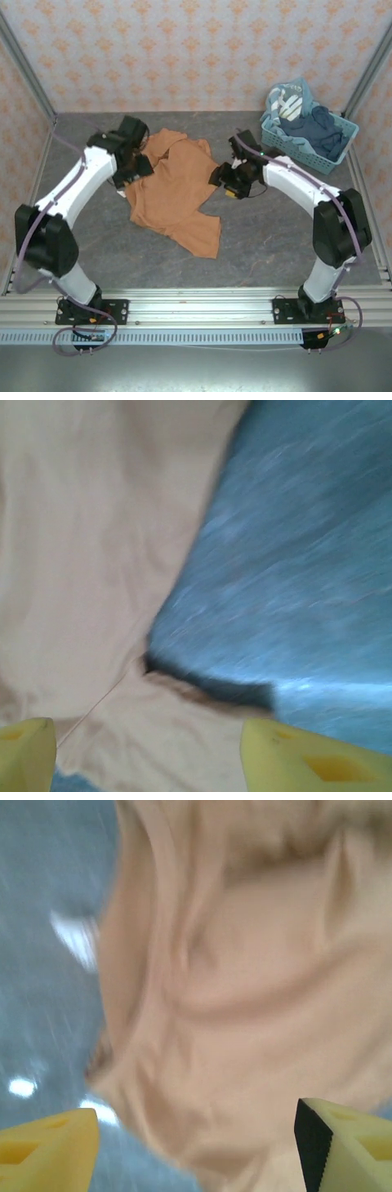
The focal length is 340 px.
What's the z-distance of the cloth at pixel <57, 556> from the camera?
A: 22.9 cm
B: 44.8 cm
A
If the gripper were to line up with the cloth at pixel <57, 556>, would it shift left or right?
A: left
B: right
A
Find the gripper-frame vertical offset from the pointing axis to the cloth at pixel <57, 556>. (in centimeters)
0.2 cm up
